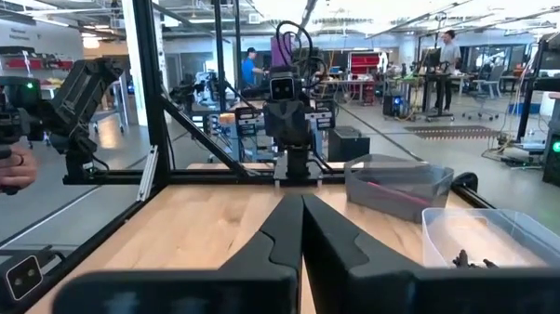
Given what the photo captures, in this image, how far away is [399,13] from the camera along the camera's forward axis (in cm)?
505.4

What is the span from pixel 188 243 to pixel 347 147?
2244mm

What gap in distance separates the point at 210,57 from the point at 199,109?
8.967 feet

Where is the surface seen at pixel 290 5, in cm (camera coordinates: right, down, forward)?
(17.1, -246.0, 484.7)

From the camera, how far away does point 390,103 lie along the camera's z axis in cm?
560.1

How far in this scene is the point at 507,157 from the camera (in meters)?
3.700

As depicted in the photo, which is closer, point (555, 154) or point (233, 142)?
point (233, 142)

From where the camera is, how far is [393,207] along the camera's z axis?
60.2 cm

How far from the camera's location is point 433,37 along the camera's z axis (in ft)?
17.225

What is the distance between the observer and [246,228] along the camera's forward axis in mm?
570

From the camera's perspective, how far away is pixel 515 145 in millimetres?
3791

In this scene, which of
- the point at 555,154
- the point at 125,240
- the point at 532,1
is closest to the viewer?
the point at 125,240

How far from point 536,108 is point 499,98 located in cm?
123.9

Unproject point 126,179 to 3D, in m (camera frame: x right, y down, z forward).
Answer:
(-0.416, 0.062, 0.812)

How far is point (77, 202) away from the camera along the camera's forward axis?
289.1 centimetres

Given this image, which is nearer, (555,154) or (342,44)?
(555,154)

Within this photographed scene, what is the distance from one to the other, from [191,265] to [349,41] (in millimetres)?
5445

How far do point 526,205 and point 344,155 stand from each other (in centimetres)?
159.6

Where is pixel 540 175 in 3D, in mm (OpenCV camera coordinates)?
(2827, 196, 3290)

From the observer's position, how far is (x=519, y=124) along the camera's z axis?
13.193 feet

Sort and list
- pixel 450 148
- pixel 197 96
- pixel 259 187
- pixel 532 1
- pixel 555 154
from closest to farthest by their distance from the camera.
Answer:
pixel 259 187 < pixel 197 96 < pixel 555 154 < pixel 450 148 < pixel 532 1

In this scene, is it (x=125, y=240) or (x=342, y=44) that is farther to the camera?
(x=342, y=44)

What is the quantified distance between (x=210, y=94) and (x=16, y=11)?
4.069 meters
